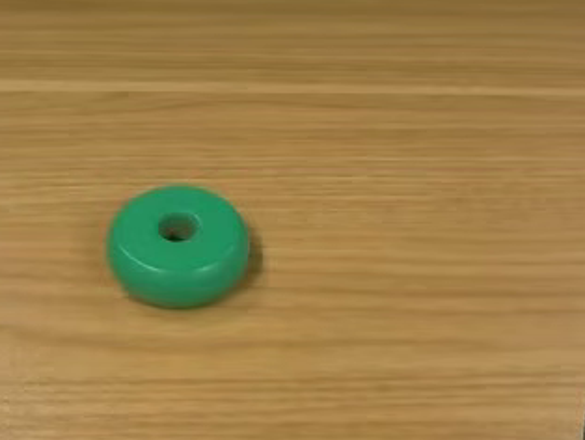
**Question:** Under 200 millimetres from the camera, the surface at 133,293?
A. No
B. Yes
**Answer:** A. No

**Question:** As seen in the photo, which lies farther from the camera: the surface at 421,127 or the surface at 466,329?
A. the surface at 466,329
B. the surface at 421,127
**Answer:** B. the surface at 421,127

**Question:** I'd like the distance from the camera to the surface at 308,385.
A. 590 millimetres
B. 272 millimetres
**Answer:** B. 272 millimetres

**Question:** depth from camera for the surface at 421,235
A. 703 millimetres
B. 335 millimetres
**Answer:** B. 335 millimetres

